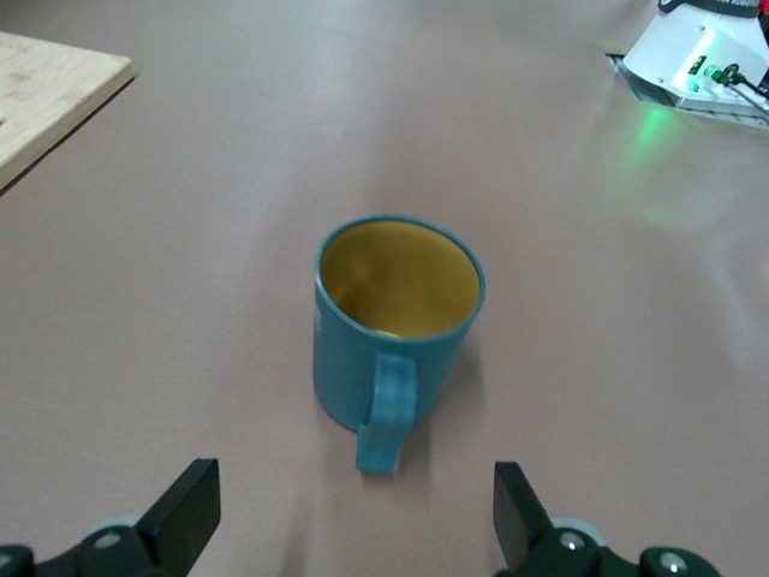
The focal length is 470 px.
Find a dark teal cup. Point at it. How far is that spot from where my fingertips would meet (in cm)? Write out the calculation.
Where the fingertips would meet: pixel (359, 469), depth ≈ 16.4 cm
Dark teal cup: pixel (399, 283), depth ≈ 26.3 cm
Ahead = object depth − fingertip depth = 26.3 − 16.4 = 9.9 cm
Right of the fingertips ≈ 1.7 cm
Down from the fingertips ≈ -6.8 cm
Straight-line distance = √(ahead² + right² + down²) = √(9.9² + 1.7² + (-6.8)²) = 12.1 cm
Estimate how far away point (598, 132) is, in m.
0.59
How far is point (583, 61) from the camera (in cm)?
77.1
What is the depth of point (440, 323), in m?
0.26
